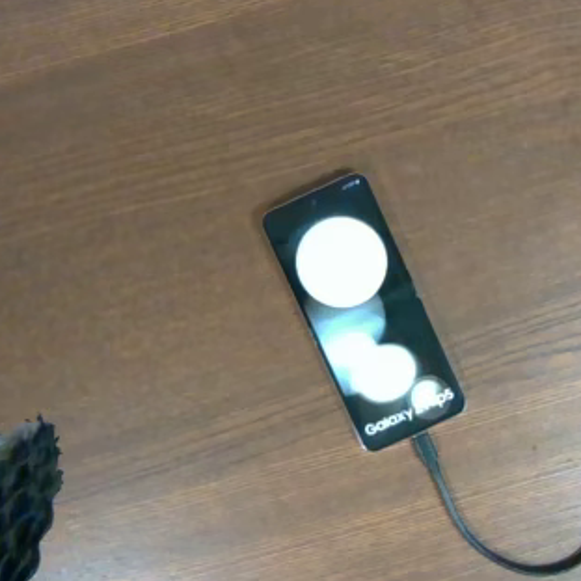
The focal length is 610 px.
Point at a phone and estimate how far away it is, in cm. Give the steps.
Pixel: (330, 235)
Edge pixels: (310, 192), (418, 431)
Apparent size = √((418 - 310)² + (431 - 192)²) = 262 px
Actual size ≈ 16.5 cm
Depth = focal length · actual size / apparent size = 610 · 16.5 / 262 = 38.4 cm
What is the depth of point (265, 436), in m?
0.385
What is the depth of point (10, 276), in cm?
38.3
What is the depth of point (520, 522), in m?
0.388
